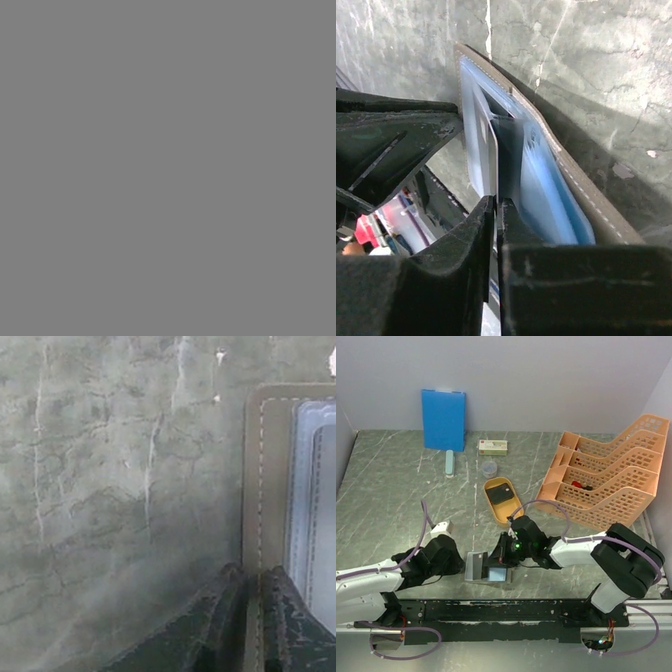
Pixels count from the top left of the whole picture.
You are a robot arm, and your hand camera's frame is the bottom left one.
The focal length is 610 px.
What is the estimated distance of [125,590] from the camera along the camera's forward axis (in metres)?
0.146

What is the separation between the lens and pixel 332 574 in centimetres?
15.0

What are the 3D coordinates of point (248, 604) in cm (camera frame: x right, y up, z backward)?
(2.0, -2.5, -15.0)

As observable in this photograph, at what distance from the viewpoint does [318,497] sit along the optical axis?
0.146 metres

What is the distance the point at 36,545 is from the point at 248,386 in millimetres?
59

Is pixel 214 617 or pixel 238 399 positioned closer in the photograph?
pixel 214 617

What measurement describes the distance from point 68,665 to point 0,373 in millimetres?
66

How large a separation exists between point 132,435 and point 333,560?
0.191 ft

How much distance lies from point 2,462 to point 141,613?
0.152ft

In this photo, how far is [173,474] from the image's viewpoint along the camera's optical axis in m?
0.142

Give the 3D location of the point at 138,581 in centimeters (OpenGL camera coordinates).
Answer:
(-0.6, -1.8, -14.6)

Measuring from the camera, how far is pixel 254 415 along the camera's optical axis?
0.471 feet

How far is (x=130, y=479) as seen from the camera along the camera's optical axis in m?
0.140

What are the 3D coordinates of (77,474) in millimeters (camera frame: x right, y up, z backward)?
(-19, 6, -136)

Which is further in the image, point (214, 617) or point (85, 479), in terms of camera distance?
point (85, 479)

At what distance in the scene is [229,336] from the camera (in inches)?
5.42

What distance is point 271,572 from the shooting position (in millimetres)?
138

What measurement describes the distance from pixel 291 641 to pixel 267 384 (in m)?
0.071

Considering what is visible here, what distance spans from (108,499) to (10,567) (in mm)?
25

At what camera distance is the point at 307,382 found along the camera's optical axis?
5.71 inches
